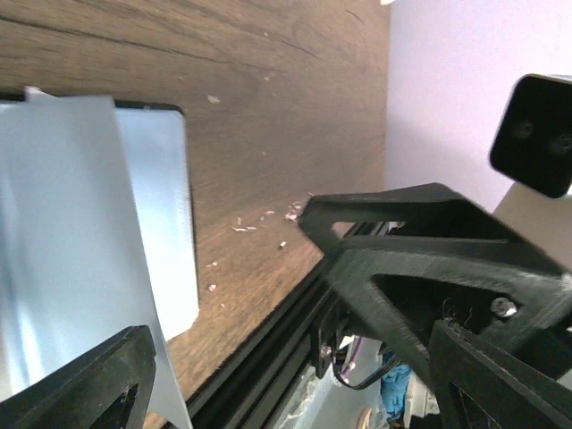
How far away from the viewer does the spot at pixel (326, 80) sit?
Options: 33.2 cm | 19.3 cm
33.2 cm
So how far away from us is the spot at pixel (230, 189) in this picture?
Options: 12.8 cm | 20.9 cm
20.9 cm
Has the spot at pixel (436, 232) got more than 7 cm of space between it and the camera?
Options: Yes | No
Yes
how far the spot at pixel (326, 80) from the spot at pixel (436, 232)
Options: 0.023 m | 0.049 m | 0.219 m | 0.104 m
0.219 m
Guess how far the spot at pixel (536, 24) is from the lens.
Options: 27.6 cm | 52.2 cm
52.2 cm
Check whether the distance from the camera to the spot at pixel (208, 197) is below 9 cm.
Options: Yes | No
No
